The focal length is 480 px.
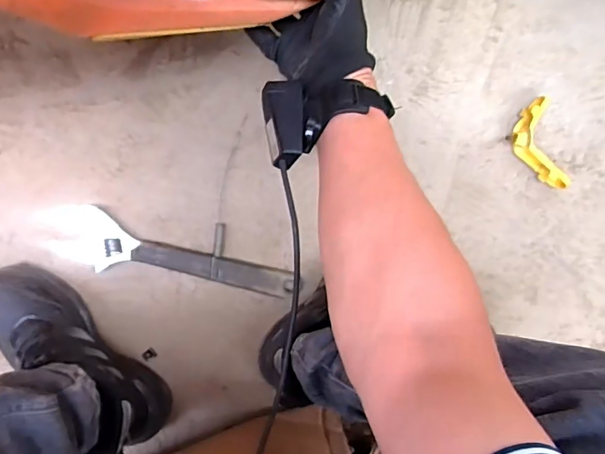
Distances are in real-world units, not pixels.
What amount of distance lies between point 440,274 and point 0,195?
1.757 feet

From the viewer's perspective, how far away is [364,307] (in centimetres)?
29.1

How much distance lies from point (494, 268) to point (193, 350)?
415mm

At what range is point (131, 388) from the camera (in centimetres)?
56.7

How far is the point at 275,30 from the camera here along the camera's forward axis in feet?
1.55

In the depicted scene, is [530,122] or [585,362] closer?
[585,362]

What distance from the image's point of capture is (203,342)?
0.63 metres

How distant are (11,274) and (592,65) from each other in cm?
76.3

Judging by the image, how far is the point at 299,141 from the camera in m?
0.39

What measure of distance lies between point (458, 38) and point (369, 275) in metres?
0.44

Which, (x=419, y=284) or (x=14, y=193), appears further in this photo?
(x=14, y=193)

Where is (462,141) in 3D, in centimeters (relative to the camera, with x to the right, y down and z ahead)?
(20.9, -11.2, 62.6)

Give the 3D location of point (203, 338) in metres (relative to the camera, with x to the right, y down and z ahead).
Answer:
(-0.129, 0.145, 0.631)

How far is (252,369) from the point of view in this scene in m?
0.63

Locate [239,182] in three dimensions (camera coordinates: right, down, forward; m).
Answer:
(-0.079, -0.056, 0.607)

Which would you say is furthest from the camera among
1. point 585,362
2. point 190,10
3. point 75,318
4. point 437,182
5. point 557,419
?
point 437,182

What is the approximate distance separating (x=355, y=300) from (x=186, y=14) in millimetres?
261

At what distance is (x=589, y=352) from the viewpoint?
0.31m

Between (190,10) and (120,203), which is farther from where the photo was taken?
(120,203)

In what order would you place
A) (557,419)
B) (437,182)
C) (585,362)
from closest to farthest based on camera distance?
(557,419) < (585,362) < (437,182)

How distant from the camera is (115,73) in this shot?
0.58 m

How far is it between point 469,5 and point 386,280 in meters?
0.47

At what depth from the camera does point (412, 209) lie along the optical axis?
31.8 centimetres
